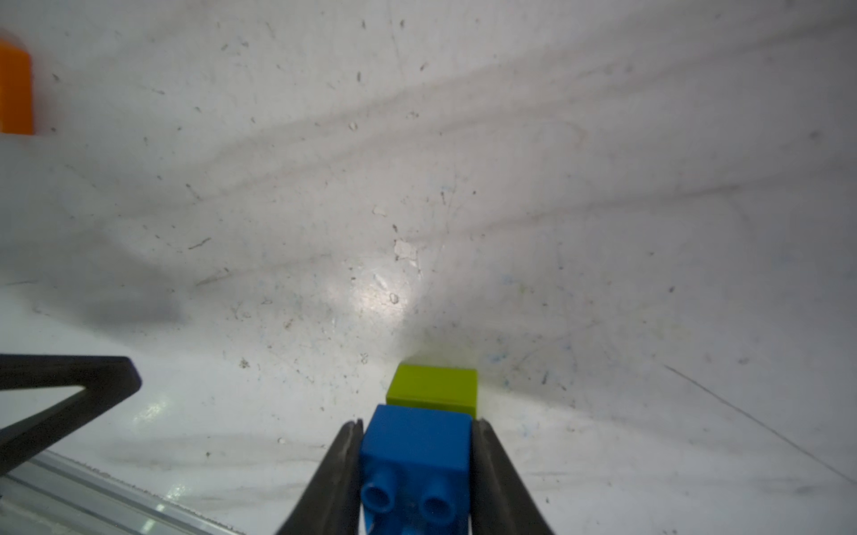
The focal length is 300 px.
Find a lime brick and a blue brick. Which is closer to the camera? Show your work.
Lime brick: pixel (434, 386), depth ≈ 10.1 cm
Blue brick: pixel (414, 445), depth ≈ 8.1 cm
Depths: 8.1 < 10.1
Closer to the camera: blue brick
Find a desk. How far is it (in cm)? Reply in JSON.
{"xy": [417, 138], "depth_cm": 9.1}
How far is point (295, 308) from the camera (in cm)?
11.7
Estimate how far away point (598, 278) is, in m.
0.091
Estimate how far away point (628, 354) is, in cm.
9.5
